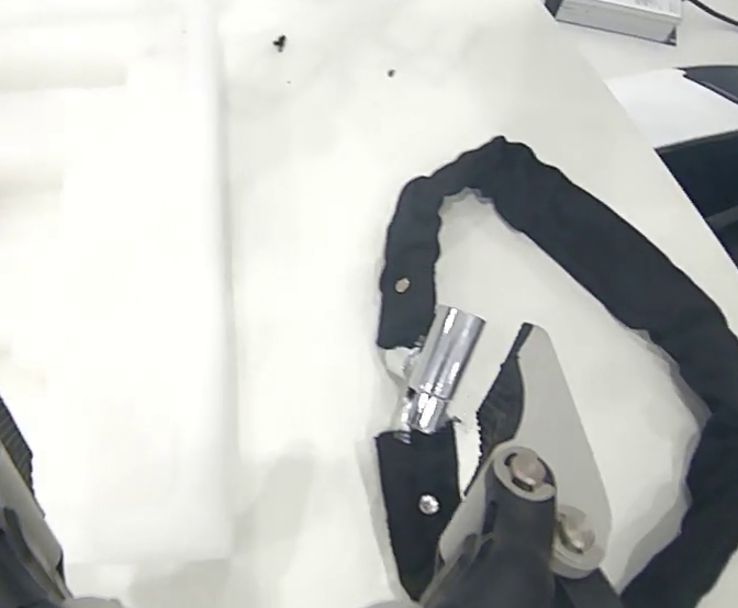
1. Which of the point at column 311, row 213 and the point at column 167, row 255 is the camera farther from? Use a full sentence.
Measured from the camera, the farther of the point at column 311, row 213 and the point at column 167, row 255 is the point at column 311, row 213.
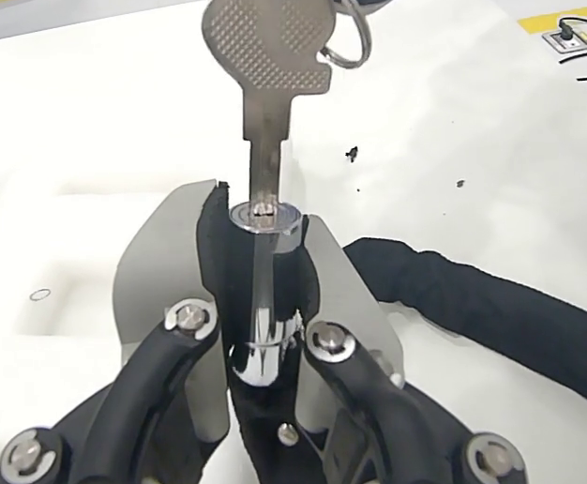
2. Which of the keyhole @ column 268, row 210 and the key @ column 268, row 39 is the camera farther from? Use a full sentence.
Measured from the camera, the farther of the keyhole @ column 268, row 210 and the key @ column 268, row 39 is the keyhole.
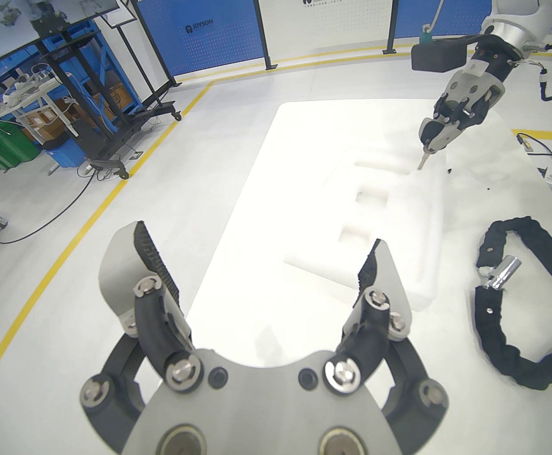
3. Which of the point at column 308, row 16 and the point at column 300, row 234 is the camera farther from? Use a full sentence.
Measured from the camera, the farther of the point at column 308, row 16 and the point at column 300, row 234 is the point at column 308, row 16.
